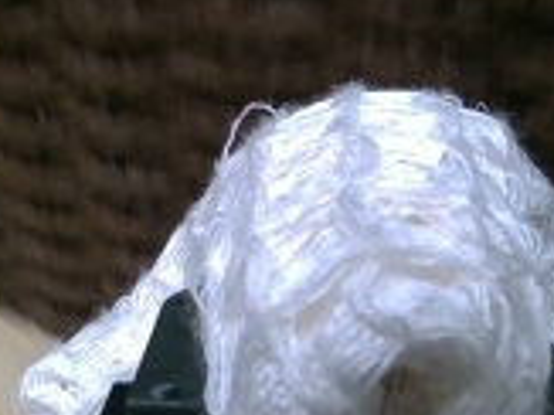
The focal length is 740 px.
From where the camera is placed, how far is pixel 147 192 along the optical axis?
5.87 inches

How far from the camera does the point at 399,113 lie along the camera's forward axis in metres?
0.085

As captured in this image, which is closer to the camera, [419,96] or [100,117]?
[419,96]

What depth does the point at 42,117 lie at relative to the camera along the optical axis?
0.149m

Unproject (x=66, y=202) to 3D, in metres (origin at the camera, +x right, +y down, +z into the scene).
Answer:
(-0.046, -0.001, 0.161)

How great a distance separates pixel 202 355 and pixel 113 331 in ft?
0.090

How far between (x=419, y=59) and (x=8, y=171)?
9.7 centimetres

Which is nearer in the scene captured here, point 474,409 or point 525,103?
point 474,409

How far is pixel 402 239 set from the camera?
71 millimetres

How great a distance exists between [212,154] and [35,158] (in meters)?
0.044

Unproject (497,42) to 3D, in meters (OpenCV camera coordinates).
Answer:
(0.030, -0.022, 0.104)

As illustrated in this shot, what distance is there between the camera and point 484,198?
0.079 m

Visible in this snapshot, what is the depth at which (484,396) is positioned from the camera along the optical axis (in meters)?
0.067

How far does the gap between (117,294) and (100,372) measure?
0.256 ft

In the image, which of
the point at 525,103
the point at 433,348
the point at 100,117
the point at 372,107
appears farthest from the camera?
the point at 100,117

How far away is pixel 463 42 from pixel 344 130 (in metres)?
0.032

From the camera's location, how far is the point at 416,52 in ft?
0.360

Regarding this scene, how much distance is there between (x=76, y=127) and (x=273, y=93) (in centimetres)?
4.5

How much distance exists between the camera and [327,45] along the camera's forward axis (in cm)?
11.5

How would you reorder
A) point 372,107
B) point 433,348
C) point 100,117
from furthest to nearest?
point 100,117
point 372,107
point 433,348

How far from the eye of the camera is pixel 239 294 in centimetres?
7.5

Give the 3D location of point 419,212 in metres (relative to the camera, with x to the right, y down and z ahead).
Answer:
(0.014, 0.001, 0.074)

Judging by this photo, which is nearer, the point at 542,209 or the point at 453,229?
the point at 453,229
